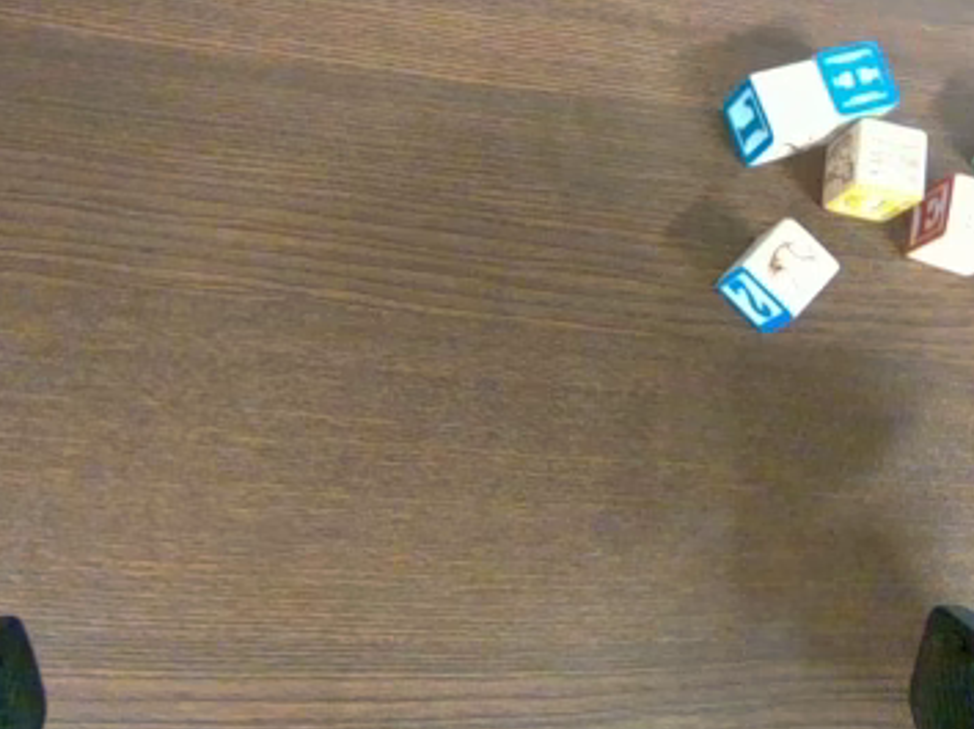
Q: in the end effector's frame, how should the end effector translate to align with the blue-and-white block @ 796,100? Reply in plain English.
I'd say 130 mm to the right and 1 mm up.
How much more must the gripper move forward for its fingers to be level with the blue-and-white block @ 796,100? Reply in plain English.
308 mm in the pointing direction.
